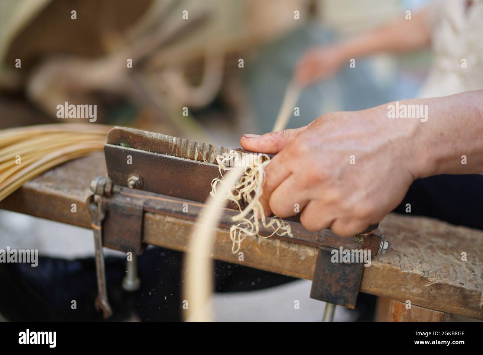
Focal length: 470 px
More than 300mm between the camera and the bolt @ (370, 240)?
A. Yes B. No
A
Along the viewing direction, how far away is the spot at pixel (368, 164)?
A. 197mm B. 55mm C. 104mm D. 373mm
D
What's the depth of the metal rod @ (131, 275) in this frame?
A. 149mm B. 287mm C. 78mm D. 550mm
D
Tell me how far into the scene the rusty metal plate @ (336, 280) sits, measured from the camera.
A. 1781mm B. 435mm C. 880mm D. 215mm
B
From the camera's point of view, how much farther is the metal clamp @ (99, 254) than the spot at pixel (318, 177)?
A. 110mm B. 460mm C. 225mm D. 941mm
A
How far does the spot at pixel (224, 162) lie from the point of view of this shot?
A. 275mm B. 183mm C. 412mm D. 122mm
C
